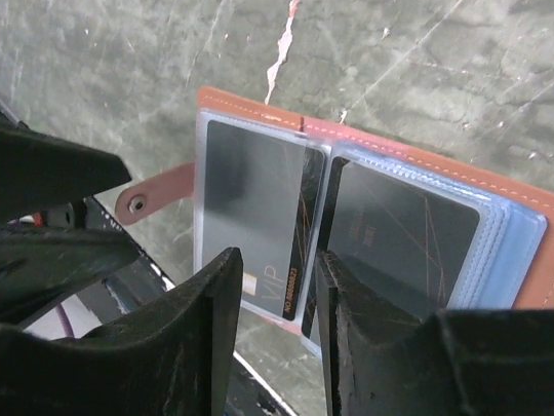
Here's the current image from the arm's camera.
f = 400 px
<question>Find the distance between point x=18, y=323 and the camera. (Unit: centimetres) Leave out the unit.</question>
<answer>14.7</answer>
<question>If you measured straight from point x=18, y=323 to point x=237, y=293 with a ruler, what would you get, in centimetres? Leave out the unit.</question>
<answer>7.8</answer>
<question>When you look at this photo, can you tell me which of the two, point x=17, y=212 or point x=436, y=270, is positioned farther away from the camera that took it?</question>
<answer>point x=17, y=212</answer>
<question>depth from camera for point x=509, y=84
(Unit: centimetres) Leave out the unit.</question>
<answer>11.2</answer>
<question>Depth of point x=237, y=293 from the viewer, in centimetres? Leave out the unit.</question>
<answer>15.4</answer>
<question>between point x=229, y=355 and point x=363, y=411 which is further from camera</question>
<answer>point x=229, y=355</answer>
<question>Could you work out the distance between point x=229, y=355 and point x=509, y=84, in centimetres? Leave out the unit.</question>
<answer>11.9</answer>
